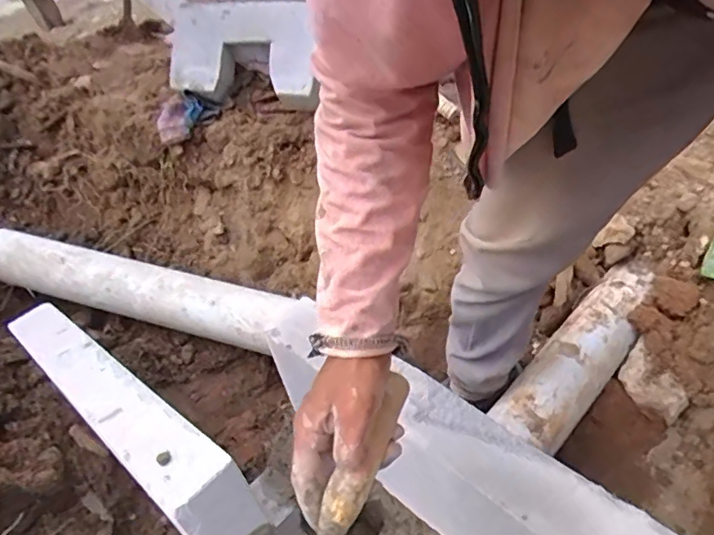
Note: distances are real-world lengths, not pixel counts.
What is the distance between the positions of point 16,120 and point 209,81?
2.256ft

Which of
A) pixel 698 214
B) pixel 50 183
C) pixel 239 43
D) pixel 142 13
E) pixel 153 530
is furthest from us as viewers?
pixel 142 13

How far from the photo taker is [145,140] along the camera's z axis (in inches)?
46.88

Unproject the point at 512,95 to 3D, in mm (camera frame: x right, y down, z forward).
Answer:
(78, -87, 270)

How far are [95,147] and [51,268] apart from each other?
1.112ft

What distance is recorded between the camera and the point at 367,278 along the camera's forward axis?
41.3cm

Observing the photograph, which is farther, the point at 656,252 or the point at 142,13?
the point at 142,13

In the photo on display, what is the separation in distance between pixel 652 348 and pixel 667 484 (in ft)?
0.705

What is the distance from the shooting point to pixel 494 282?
2.247 feet

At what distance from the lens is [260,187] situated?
1118 millimetres

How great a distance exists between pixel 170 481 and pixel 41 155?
3.868ft

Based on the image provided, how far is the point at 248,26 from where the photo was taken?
3.743 feet

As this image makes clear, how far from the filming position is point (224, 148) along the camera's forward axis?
1134 millimetres

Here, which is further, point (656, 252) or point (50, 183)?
point (50, 183)

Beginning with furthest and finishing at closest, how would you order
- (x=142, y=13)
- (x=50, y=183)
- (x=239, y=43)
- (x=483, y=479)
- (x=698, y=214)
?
(x=142, y=13) → (x=50, y=183) → (x=239, y=43) → (x=698, y=214) → (x=483, y=479)

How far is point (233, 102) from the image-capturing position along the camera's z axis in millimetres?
1163

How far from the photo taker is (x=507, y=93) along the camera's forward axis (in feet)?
0.881

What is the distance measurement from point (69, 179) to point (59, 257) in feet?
1.011

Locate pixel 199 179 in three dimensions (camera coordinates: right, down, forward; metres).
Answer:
(-0.342, -0.190, 1.169)

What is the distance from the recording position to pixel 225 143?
113.5 centimetres

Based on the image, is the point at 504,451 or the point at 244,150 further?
the point at 244,150

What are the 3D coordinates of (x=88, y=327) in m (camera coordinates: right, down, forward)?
(-0.565, 0.126, 1.136)

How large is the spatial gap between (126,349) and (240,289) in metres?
0.280
